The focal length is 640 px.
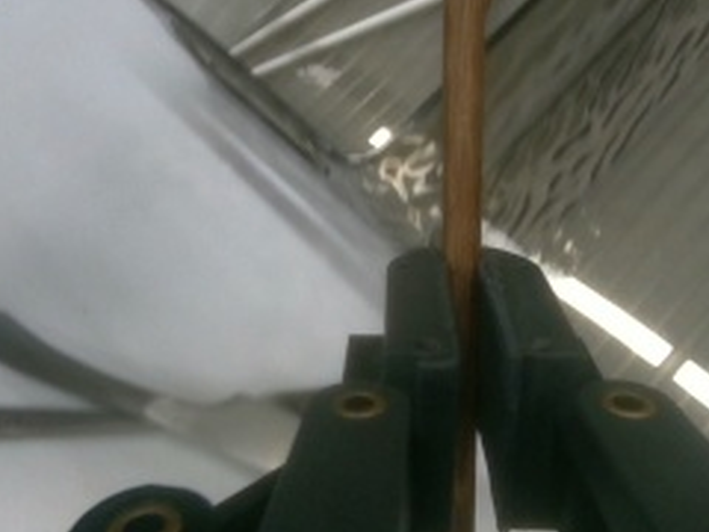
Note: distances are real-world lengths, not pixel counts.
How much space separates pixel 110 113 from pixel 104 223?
0.060 meters

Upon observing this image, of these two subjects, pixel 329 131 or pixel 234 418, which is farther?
pixel 329 131

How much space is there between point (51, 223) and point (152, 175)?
0.172 ft

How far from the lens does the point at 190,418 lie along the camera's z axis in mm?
234

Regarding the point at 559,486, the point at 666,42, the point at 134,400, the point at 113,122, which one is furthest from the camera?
the point at 113,122

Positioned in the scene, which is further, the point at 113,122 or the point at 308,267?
the point at 113,122

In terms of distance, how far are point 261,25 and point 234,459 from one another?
197 millimetres

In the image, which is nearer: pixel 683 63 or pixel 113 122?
pixel 683 63

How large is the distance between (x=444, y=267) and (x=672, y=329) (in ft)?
0.479

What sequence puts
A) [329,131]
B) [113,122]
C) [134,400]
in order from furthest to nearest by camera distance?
1. [113,122]
2. [329,131]
3. [134,400]

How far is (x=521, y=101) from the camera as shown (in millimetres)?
195

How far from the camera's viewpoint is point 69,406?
10.49 inches

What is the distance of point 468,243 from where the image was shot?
9.2 centimetres

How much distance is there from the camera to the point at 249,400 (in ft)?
0.743

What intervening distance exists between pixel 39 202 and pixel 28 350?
7.4 centimetres

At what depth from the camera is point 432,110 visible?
0.579 ft

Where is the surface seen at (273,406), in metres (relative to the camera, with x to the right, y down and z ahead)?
(-0.027, 0.048, 0.224)

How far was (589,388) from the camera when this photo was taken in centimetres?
7.0

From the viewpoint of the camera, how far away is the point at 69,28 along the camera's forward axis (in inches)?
13.80

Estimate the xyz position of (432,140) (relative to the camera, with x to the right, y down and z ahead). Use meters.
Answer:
(0.022, -0.035, 0.180)

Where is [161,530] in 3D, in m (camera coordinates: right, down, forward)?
(-0.017, 0.024, 0.060)

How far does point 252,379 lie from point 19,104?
0.205 metres

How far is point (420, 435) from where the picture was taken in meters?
0.074
